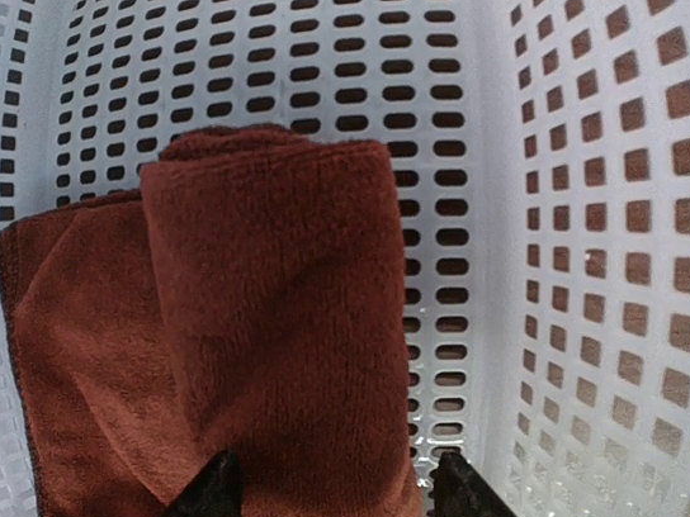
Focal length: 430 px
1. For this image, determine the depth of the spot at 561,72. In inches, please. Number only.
3.7
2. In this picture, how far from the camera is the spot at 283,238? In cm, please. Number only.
8.9
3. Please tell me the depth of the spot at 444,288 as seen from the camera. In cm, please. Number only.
13.8
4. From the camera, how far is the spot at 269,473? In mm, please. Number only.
92
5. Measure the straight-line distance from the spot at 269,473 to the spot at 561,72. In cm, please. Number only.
12.3
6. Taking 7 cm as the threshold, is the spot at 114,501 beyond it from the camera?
Yes
